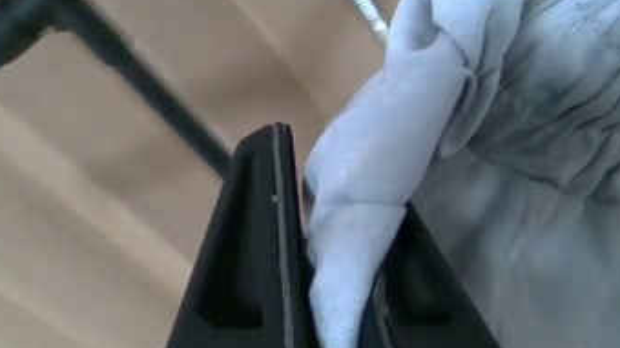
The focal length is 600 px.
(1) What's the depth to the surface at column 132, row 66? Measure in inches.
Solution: About 14.3 inches.
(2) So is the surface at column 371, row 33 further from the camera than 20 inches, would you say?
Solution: Yes.
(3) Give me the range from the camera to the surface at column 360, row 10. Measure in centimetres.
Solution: About 64.0 centimetres.
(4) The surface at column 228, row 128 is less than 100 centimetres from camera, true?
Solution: Yes.
